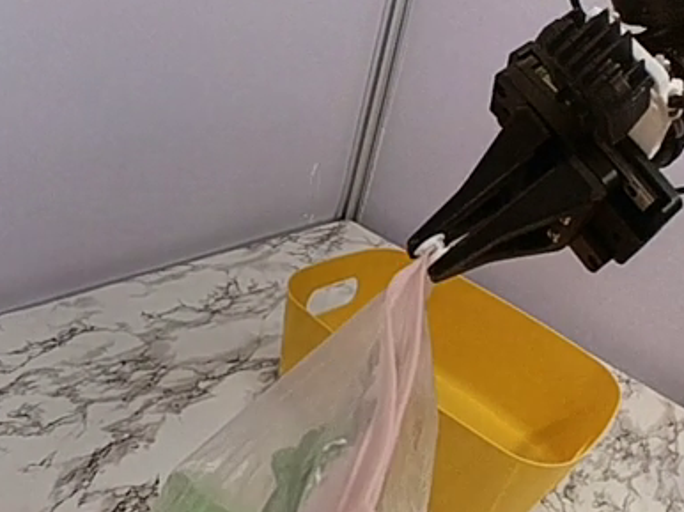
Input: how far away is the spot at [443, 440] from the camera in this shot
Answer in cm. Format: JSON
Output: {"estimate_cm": 43.9}
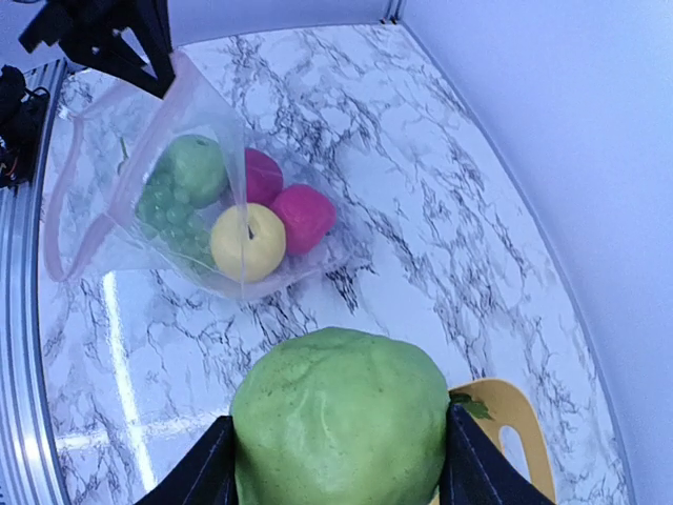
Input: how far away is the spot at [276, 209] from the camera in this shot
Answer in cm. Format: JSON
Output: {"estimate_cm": 37.1}
